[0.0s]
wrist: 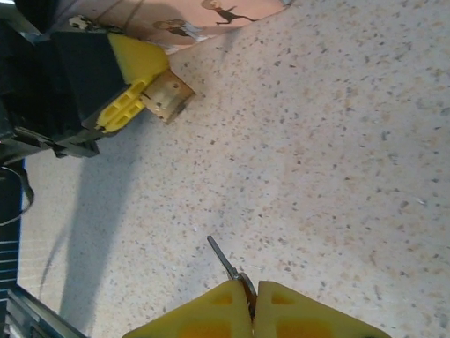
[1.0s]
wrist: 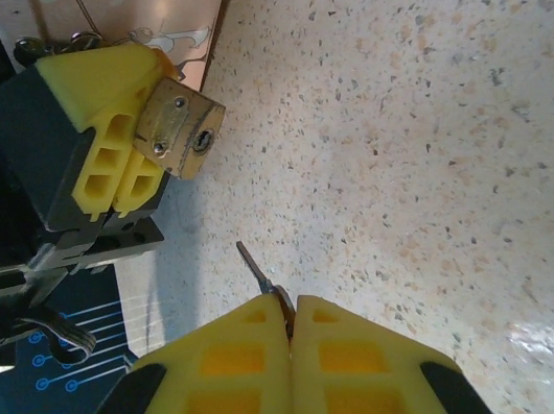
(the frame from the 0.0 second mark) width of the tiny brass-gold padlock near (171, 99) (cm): 3.0
